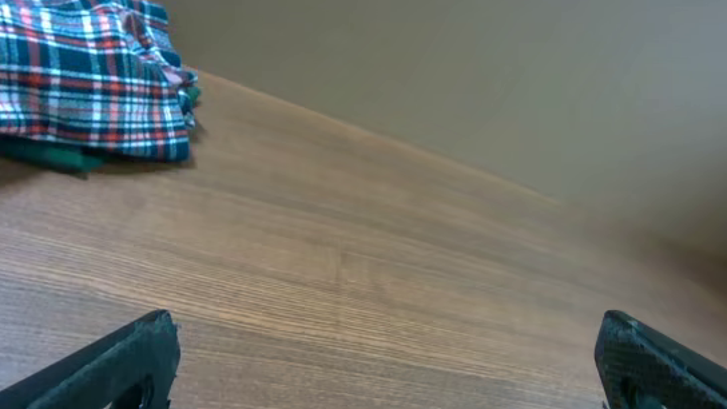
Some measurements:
The striped cloth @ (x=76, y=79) lies to the gripper's left.
In the pointing direction, the distance still to close between the jaws and the striped cloth is 24 centimeters.
